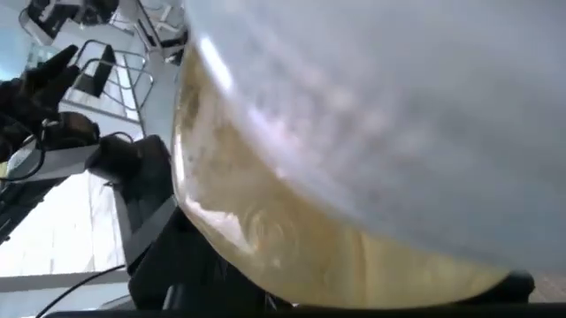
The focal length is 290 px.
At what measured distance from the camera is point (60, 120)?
0.585 meters

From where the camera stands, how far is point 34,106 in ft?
1.738

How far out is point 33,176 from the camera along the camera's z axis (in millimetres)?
559

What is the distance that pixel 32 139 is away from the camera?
1.828 ft

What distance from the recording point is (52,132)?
57.2 centimetres

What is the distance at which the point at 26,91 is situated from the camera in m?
0.521

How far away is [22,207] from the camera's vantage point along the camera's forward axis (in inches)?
23.54
